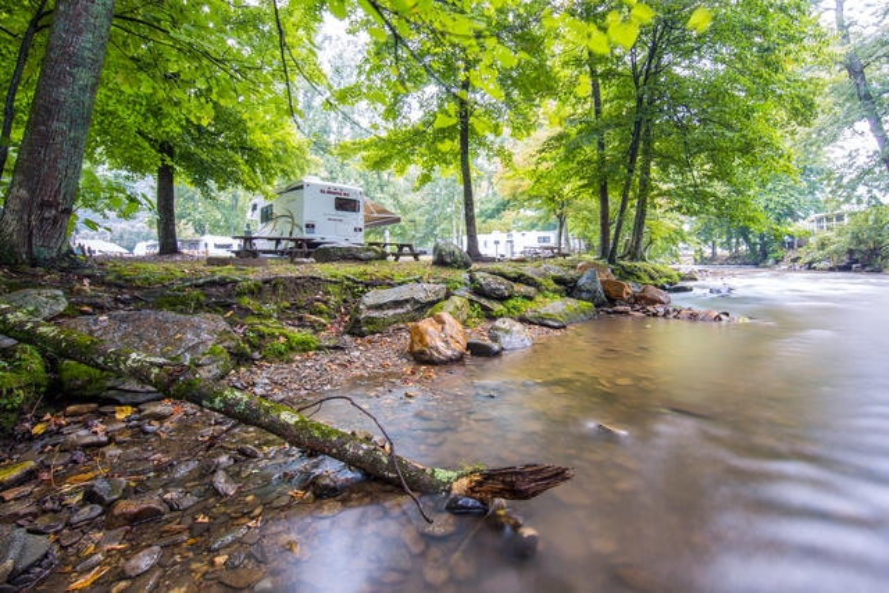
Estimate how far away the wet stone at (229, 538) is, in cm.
170.3
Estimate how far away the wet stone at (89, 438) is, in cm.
240.4
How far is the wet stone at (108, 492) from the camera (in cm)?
190.9
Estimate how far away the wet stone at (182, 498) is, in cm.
193.2
